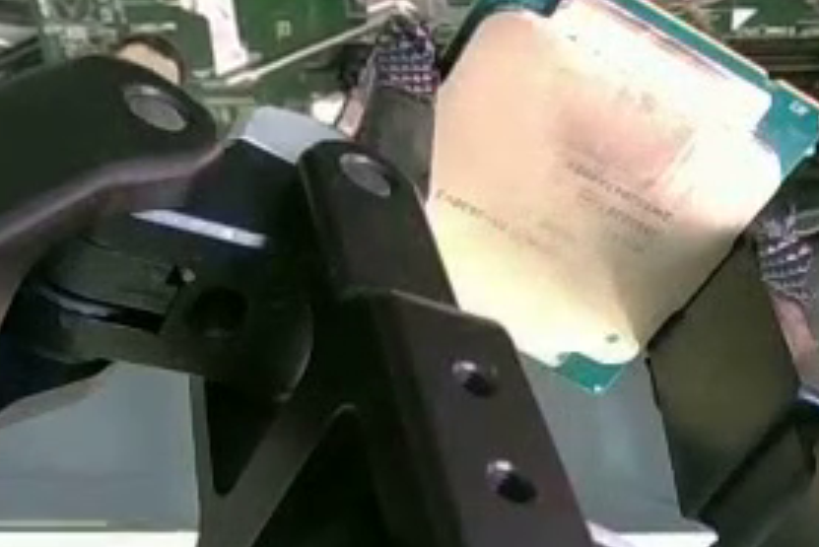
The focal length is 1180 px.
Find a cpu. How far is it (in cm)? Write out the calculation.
Location: (604, 167)
Opposite edges: (439, 89), (724, 258)
Span in pixels = sqrt((724 - 439)^2 + (258 - 89)^2) = 331 px
True span: about 4.1 cm
Distance = focal length * true span / span in pixels = 1180 * 4.1 / 331 = 14.6 cm
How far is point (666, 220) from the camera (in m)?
0.144
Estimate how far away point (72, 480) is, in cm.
25.1
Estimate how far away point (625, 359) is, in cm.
15.5
